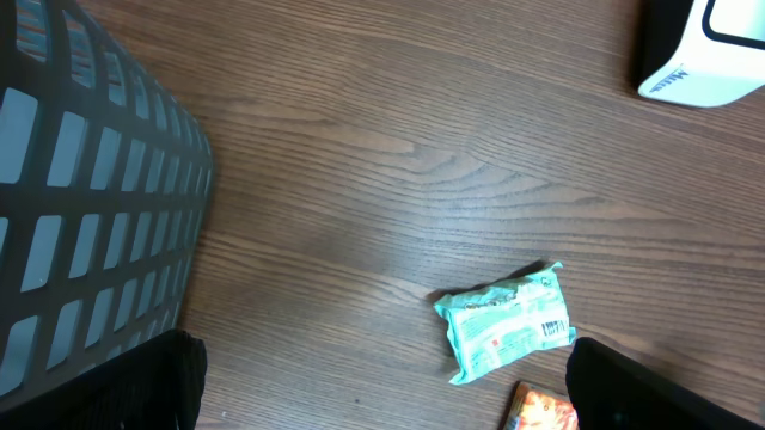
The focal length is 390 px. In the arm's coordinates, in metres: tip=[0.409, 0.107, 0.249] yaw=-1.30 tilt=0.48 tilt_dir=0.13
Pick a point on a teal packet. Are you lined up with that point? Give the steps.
Teal packet: pixel (508, 317)
Spot straight below the gripper: (361, 258)
Offset right in the image ≈ 0.127 m
Offset up in the image ≈ -0.048 m
Image right, in the arm's axes = (cos(yaw), sin(yaw)) = (cos(-1.30), sin(-1.30)) = (0.267, -0.964)
Image up, in the arm's axes = (-sin(yaw), cos(yaw)) = (0.964, 0.267)
Move = offset right × image right + offset up × image up = 0.127 × (0.267, -0.964) + (-0.048) × (0.964, 0.267) = (-0.012, -0.135) m
Target = tip + move = (0.409, 0.107) + (-0.012, -0.135) = (0.397, -0.028) m
Length of the move = √((-0.012)² + (-0.135)²) = 0.136 m
Lined up (within 0.02 m)? 0.136 ≥ 0.02, so no
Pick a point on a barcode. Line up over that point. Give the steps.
Barcode: pixel (554, 327)
Spot straight below the gripper: (361, 258)
Offset right in the image ≈ 0.170 m
Offset up in the image ≈ -0.059 m
Image right, in the arm's axes = (cos(yaw), sin(yaw)) = (cos(-1.30), sin(-1.30)) = (0.267, -0.964)
Image up, in the arm's axes = (-sin(yaw), cos(yaw)) = (0.964, 0.267)
Move = offset right × image right + offset up × image up = 0.170 × (0.267, -0.964) + (-0.059) × (0.964, 0.267) = (-0.011, -0.180) m
Target = tip + move = (0.409, 0.107) + (-0.011, -0.180) = (0.398, -0.073) m
Length of the move = √((-0.011)² + (-0.180)²) = 0.180 m
Lined up before the move (within 0.02 m)? 0.180 ≥ 0.02, so no
